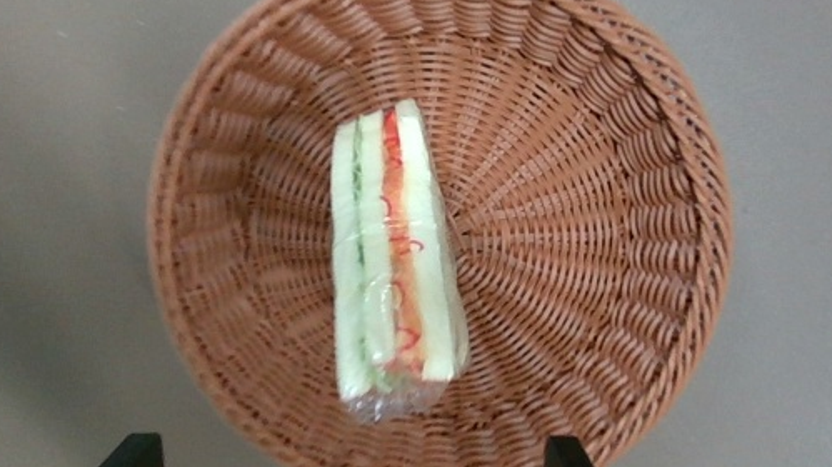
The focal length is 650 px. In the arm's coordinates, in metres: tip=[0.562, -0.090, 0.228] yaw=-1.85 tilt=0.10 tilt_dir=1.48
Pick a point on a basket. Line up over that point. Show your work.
Basket: at (604, 179)
Spot straight below the gripper: (402, 313)
Offset right in the picture ≈ 0.101 m
Offset up in the picture ≈ 0.047 m
Picture right, in the arm's axes = (cos(yaw), sin(yaw)) = (cos(-1.85), sin(-1.85)) = (-0.276, -0.961)
Picture up, in the arm's axes = (-sin(yaw), cos(yaw)) = (0.961, -0.276)
Move = offset right · picture right + offset up · picture up = 0.101 · (-0.276, -0.961) + 0.047 · (0.961, -0.276) = (0.017, -0.110) m
Goal = tip + move = (0.562, -0.090) + (0.017, -0.110) = (0.579, -0.200) m
Length of the move = √(0.017² + (-0.110)²) = 0.111 m
Lined up before moving (within 0.02 m)? 0.111 ≥ 0.02, so no
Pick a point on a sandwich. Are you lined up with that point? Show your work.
Sandwich: at (394, 264)
Spot straight below the gripper: (402, 313)
Offset right in the picture ≈ -0.005 m
Offset up in the picture ≈ 0.017 m
Picture right, in the arm's axes = (cos(yaw), sin(yaw)) = (cos(-1.85), sin(-1.85)) = (-0.276, -0.961)
Picture up, in the arm's axes = (-sin(yaw), cos(yaw)) = (0.961, -0.276)
Move = offset right · picture right + offset up · picture up = -0.005 · (-0.276, -0.961) + 0.017 · (0.961, -0.276) = (0.018, 0.000) m
Goal = tip + move = (0.562, -0.090) + (0.018, 0.000) = (0.580, -0.090) m
Length of the move = √(0.018² + 0.000²) = 0.018 m
Lined up (within 0.02 m)? 0.018 < 0.02, so yes
